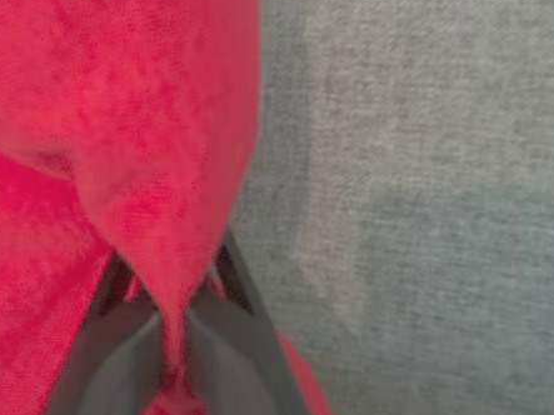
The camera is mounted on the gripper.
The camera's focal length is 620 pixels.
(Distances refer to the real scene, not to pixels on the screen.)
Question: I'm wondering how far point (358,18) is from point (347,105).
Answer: approx. 18 millimetres

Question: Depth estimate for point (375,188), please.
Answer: approx. 130 millimetres

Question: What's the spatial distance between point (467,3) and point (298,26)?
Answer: approx. 33 millimetres

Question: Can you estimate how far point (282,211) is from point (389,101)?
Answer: approx. 31 millimetres

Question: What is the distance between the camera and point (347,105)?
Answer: approx. 131 millimetres

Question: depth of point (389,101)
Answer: approx. 130 millimetres

